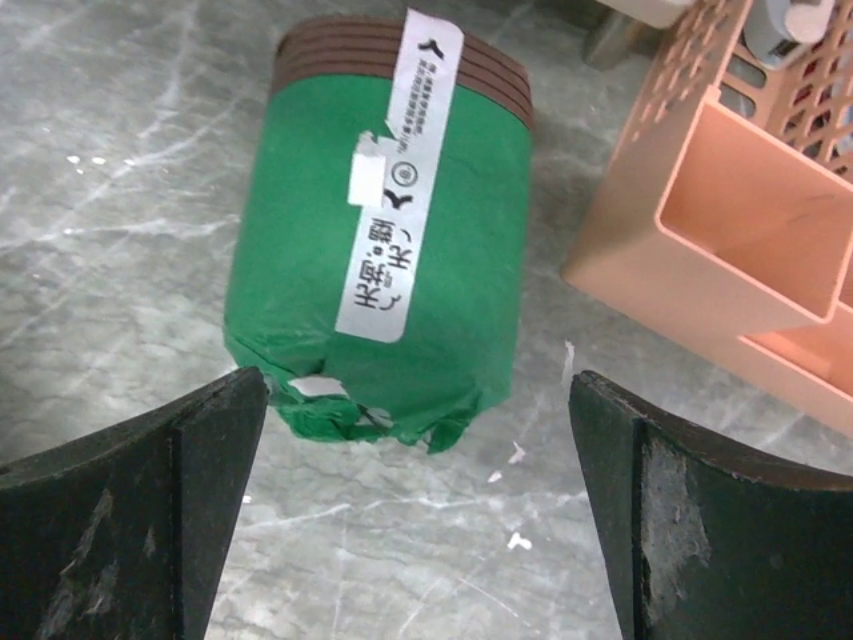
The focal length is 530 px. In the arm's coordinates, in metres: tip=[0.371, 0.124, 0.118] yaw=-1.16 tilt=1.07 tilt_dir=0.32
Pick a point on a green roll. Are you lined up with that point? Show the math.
Green roll: at (453, 254)
Spot straight below the gripper: (421, 377)
Offset right in the image ≈ 0.010 m
Offset up in the image ≈ 0.037 m
Image right, in the arm's axes = (cos(yaw), sin(yaw)) = (cos(-1.16), sin(-1.16)) = (0.399, -0.917)
Image up, in the arm's axes = (-sin(yaw), cos(yaw)) = (0.917, 0.399)
Move = offset right × image right + offset up × image up = 0.010 × (0.399, -0.917) + 0.037 × (0.917, 0.399) = (0.038, 0.006) m
Target = tip + move = (0.371, 0.124) + (0.038, 0.006) = (0.409, 0.130) m
Distance to move = √(0.038² + 0.006²) = 0.038 m
Lined up (within 0.02 m)? 0.038 ≥ 0.02, so no
